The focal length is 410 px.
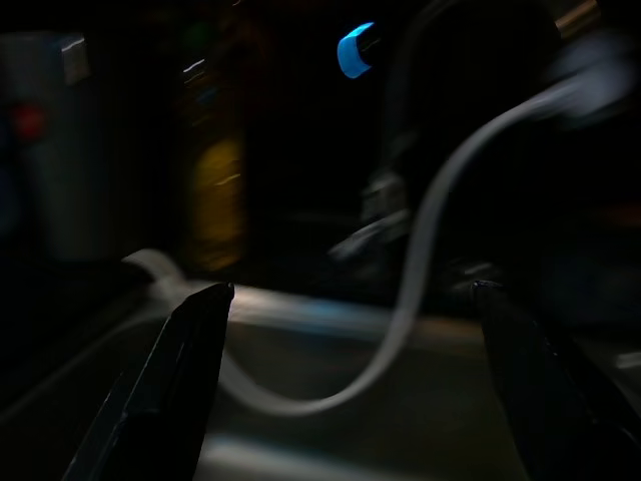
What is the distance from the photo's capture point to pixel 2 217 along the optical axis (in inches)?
20.41

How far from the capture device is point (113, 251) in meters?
0.48

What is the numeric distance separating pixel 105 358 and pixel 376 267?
295mm

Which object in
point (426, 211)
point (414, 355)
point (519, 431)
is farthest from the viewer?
point (414, 355)

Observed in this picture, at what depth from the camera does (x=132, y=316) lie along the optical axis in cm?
43.4

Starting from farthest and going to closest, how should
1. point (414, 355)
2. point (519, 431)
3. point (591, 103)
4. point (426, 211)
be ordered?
point (414, 355), point (426, 211), point (591, 103), point (519, 431)

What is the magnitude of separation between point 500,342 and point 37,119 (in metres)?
0.49

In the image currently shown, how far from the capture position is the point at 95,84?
41.5 centimetres

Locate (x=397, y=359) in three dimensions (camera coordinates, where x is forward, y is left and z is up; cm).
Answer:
(42.6, -8.1, -13.5)

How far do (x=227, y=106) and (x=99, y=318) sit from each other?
25.5cm

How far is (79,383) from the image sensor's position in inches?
14.18

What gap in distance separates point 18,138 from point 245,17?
274mm

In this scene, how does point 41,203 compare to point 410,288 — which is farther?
point 41,203

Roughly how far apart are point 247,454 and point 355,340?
7.91 inches

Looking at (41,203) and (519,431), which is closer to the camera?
(519,431)

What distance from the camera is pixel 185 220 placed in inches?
19.86

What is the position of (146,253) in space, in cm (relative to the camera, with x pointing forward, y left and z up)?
(49.1, 21.2, -2.6)

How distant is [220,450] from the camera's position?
484 millimetres

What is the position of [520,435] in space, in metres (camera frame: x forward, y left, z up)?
(0.078, -0.039, -0.040)

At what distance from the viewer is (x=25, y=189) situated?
470 millimetres

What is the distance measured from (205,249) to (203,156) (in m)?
0.11

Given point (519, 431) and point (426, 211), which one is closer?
point (519, 431)

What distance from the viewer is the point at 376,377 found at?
417mm
